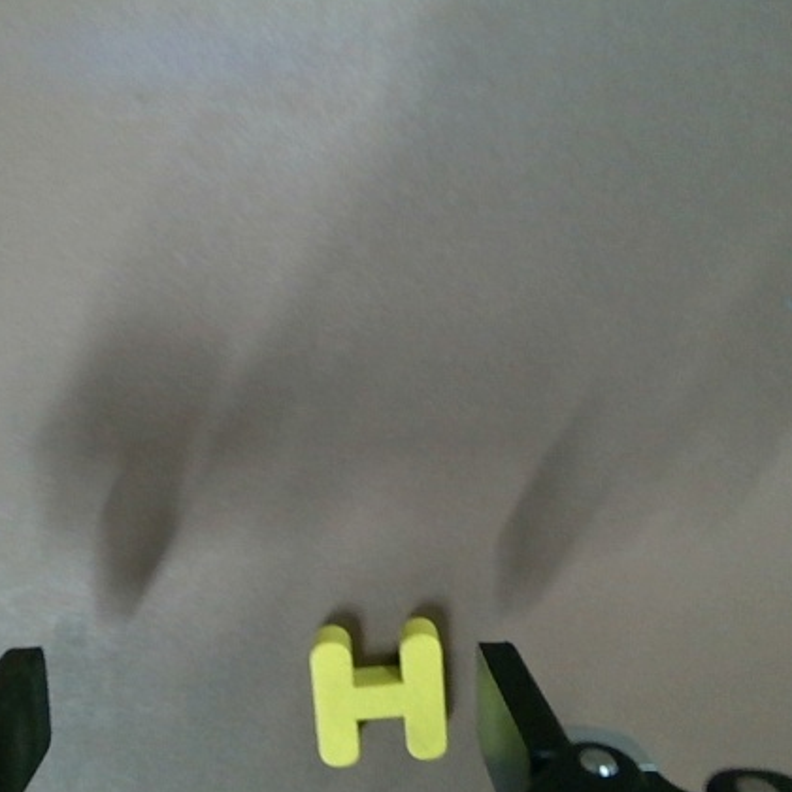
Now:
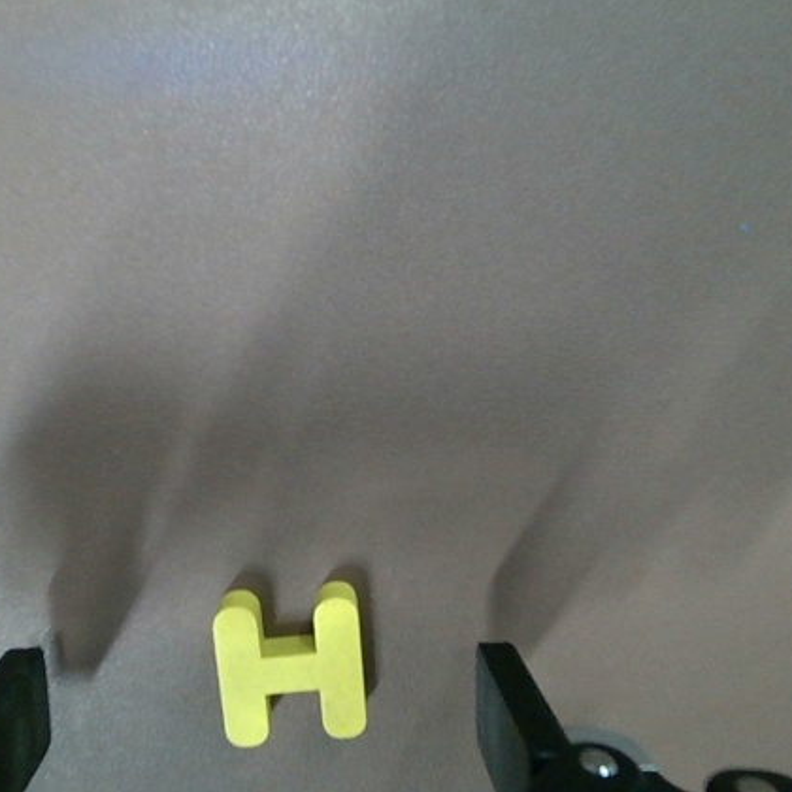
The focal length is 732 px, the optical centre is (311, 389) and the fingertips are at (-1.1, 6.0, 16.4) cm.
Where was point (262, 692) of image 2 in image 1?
[353, 717]
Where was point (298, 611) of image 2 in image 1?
[383, 644]
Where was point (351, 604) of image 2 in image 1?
[434, 640]
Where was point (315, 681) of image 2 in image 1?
[401, 708]
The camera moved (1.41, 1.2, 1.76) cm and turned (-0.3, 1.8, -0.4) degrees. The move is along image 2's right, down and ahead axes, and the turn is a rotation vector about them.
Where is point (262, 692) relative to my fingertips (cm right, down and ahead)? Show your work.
Same point in image 1: (353, 717)
Lens distortion: small
Without the rotation = (353, 717) rotated by (0.3, -1.8, 0.4) degrees = (328, 712)
Disparity in x = 328 - 262 = 66 px
Pixels from centre = 328 - 311 = 17 px
Depth = (focal length * move right - pixels from centre * move ahead) / disparity = (732 * 1.41 - 17 * 1.76) / 66 = (1032.12 - 29.92) / 66 = 1002.2 / 66 = 15.2 cm
Right of the camera = (x - centre x) * depth / focal length = (262 - 311) * 15.2 / 732 = -1.0 cm
Down from the camera = (y - centre y) * depth / focal length = (692 - 389) * 15.2 / 732 = 6.3 cm
From the fingertips = (right, down, depth) - fingertips = (-1.0, 6.3, 15.2) - (-1.1, 6.0, 16.4) = (0.1, 0.3, -1.2) cm
If I closed now, would that point be between the fingertips? yes
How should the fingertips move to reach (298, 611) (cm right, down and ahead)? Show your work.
Same point in image 1: (383, 644)
Lens distortion: small
Without the rotation = (383, 644) rotated by (0.3, -1.8, 0.4) degrees = (358, 639)
Disparity in x = 358 - 298 = 60 px
Pixels from centre = 358 - 311 = 47 px
Depth = (focal length * move right - pixels from centre * move ahead) / disparity = (732 * 1.41 - 47 * 1.76) / 60 = (1032.12 - 82.72) / 60 = 949.4 / 60 = 15.8 cm
Right of the camera = (x - centre x) * depth / focal length = (298 - 311) * 15.8 / 732 = -0.3 cm
Down from the camera = (y - centre y) * depth / focal length = (611 - 389) * 15.8 / 732 = 4.8 cm
From the fingertips = (right, down, depth) - fingertips = (-0.3, 4.8, 15.8) - (-1.1, 6.0, 16.4) = (0.8, -1.2, -0.6) cm
If I closed now, would that point be between the fingertips? maybe
